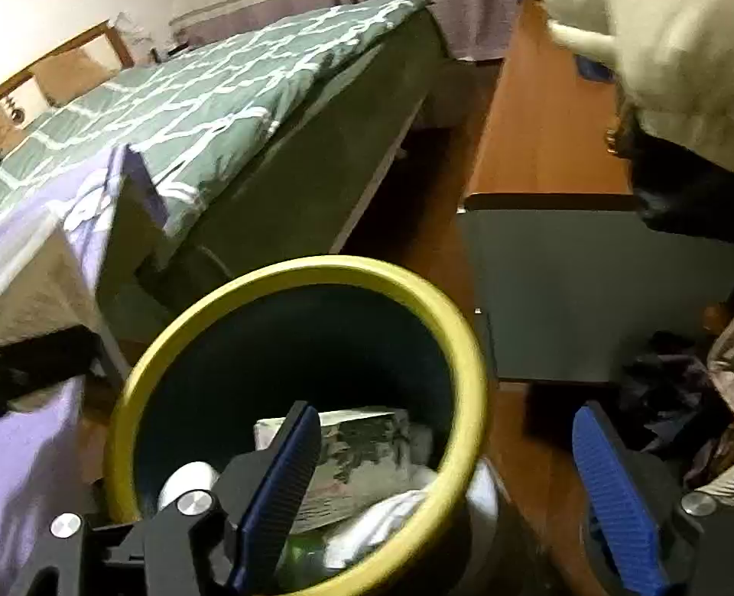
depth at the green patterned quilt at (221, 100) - 1.180 m
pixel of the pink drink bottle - No pink drink bottle in view
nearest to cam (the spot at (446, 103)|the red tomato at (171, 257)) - Can't see any red tomato
